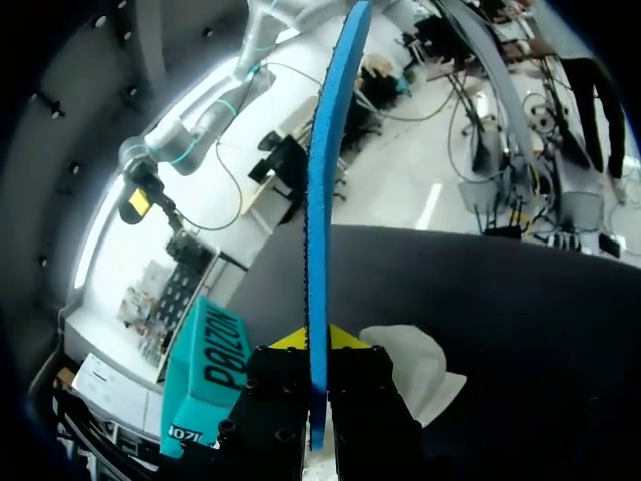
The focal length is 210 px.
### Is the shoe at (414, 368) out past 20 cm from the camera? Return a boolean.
False

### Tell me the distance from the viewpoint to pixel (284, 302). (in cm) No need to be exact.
49 cm.

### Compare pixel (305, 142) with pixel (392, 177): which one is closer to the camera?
Pixel (392, 177).

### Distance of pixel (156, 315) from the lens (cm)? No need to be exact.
207 cm.

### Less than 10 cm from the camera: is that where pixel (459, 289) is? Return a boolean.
False

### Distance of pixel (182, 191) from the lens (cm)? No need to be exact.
240 cm.

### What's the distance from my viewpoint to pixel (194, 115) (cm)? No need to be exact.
231 cm.

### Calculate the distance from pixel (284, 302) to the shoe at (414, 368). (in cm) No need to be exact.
40 cm.

